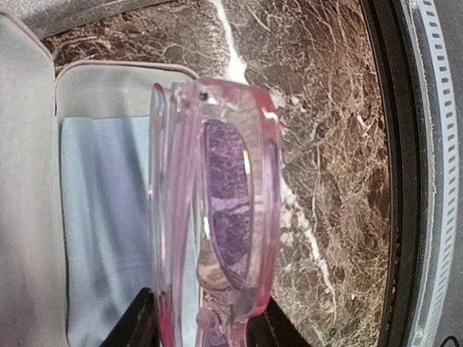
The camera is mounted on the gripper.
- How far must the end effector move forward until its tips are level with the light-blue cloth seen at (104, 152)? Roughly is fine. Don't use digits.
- Two inches
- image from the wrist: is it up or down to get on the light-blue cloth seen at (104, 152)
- Up
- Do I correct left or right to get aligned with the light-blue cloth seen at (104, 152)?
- Left
